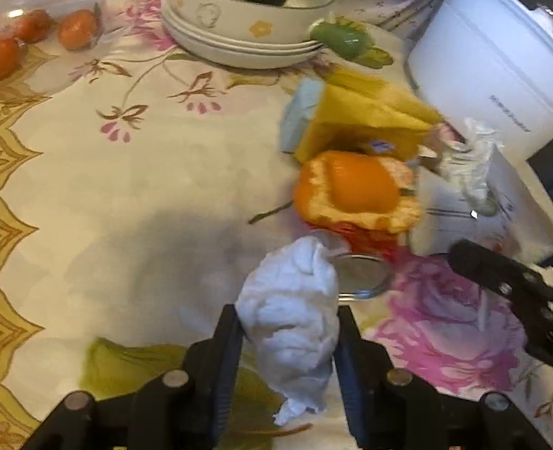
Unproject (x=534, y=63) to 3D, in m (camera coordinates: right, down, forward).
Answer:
(0.249, -0.161, 0.222)

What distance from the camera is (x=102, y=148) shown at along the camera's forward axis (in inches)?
7.86

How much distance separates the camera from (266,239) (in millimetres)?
205

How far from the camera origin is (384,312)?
0.205 metres

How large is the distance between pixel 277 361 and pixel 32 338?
0.134m

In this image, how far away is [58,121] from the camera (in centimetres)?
19.7

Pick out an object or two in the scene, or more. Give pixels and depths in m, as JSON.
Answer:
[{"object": "crumpled white tissue", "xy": [292, 320], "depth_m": 0.094}, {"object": "floral tablecloth", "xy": [31, 228], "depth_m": 0.158}]

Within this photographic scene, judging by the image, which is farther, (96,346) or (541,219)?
(96,346)

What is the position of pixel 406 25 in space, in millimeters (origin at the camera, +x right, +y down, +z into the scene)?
(210, -327, 442)

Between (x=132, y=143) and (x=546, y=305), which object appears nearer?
(x=546, y=305)

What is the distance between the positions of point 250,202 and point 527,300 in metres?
0.169

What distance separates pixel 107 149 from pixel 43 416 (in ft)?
0.555

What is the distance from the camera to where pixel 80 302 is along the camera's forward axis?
15.1 centimetres

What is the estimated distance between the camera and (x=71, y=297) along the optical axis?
0.150 m

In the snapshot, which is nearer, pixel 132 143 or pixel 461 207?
pixel 132 143

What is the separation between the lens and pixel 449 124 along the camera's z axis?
1.101 feet

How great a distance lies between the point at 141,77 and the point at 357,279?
227mm

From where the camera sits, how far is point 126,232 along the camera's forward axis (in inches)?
7.02
